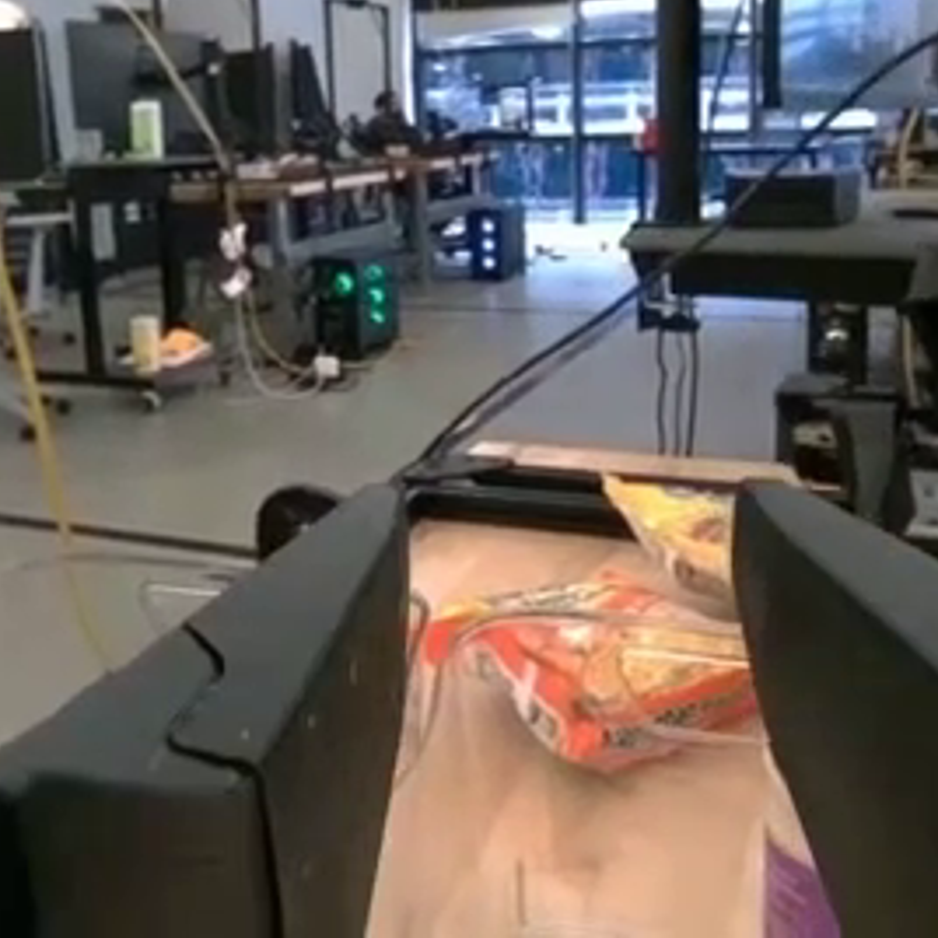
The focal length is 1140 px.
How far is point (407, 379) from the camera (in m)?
4.638
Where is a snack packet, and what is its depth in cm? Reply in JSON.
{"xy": [624, 680], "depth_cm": 46.5}
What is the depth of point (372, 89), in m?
5.938
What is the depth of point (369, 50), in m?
5.913
